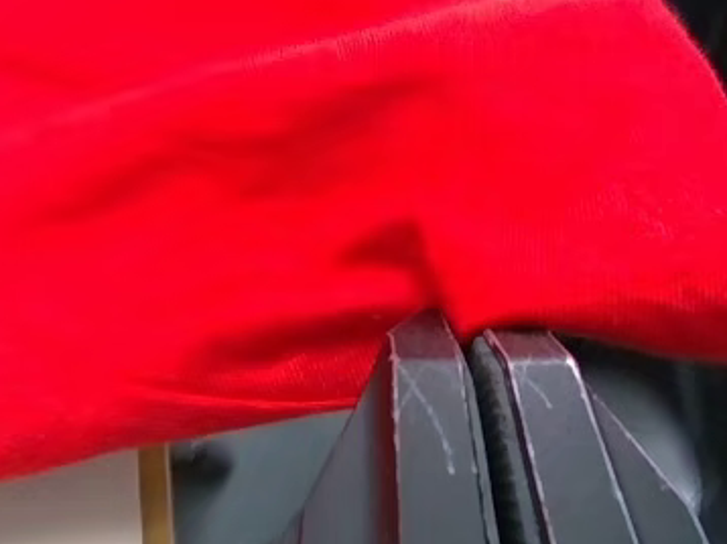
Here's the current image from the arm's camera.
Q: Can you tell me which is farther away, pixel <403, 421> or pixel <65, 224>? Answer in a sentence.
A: Pixel <65, 224> is farther.
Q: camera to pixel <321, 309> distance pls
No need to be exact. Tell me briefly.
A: Approximately 102 millimeters.
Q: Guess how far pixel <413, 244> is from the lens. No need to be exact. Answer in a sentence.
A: The camera is 100 millimeters from pixel <413, 244>.
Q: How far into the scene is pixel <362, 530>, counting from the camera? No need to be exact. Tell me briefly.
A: Somewhere near 62 millimeters.
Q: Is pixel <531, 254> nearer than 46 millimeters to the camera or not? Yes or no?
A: no
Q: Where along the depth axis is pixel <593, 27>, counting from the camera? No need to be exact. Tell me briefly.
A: 95 millimeters.
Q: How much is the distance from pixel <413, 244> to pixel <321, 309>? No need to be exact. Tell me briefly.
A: Around 14 millimeters, point to point.
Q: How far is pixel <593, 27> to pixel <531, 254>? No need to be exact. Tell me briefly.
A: 29 millimeters
